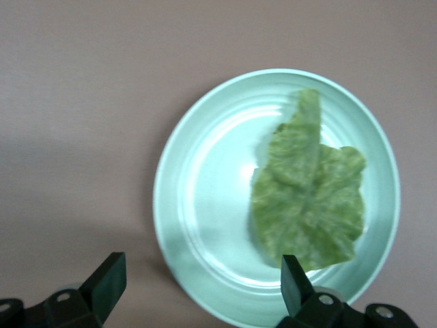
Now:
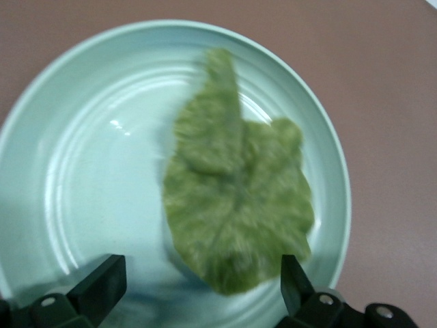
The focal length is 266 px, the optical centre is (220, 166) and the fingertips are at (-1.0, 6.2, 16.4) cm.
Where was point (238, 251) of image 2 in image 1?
[298, 244]
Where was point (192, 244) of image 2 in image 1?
[269, 233]
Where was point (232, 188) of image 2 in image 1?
[302, 197]
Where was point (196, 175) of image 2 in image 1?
[277, 184]
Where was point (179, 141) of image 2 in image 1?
[270, 158]
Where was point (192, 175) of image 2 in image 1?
[275, 184]
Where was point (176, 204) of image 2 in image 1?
[260, 202]
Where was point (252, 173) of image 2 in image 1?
[319, 187]
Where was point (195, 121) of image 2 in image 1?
[283, 145]
